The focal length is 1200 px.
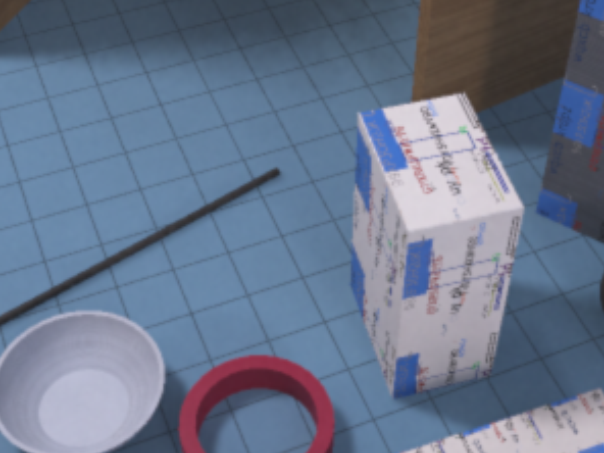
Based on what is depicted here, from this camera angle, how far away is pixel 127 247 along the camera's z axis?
864 mm

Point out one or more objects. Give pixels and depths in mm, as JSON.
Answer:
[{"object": "bowl", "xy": [76, 386], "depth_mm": 793}]

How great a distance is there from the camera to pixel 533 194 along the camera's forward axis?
904 mm

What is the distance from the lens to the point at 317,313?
834mm

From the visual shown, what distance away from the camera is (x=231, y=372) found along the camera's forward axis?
77.5cm

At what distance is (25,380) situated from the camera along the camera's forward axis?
2.574ft

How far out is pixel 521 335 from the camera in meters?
0.821

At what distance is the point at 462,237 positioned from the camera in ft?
2.215
